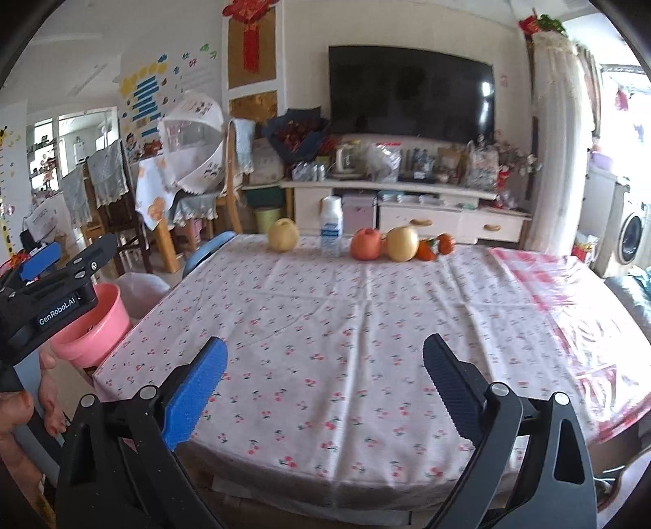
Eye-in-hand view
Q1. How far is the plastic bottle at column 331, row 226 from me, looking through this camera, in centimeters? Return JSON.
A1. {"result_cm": 55.8}

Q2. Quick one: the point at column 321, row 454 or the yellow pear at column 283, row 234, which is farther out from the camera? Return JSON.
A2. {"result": "yellow pear at column 283, row 234"}

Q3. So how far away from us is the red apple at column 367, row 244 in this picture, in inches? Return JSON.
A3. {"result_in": 21.5}

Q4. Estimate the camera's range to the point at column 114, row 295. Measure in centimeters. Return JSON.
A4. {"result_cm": 39.6}

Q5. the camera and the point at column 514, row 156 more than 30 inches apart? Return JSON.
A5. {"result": true}

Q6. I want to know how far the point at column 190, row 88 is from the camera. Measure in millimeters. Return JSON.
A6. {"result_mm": 1530}

